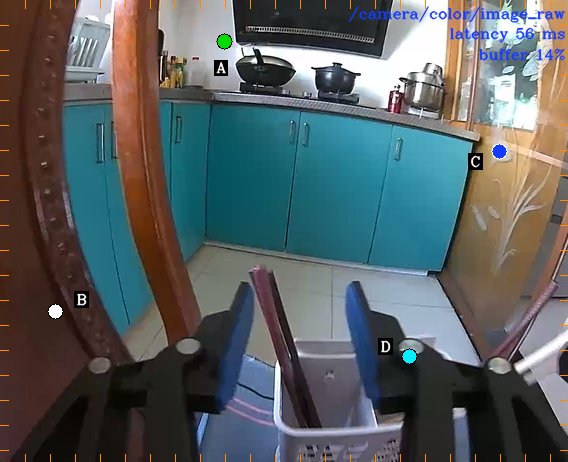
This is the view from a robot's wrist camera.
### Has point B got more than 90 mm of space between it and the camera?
Yes

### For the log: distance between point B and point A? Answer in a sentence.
The real-world distance between point B and point A is approximately 2007 mm.

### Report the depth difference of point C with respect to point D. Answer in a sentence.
Depth-wise, point C exceeds point D by 963 mm.

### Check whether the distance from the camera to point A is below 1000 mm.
No

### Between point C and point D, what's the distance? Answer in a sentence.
The actual distance between point C and point D is close to 1366 mm.

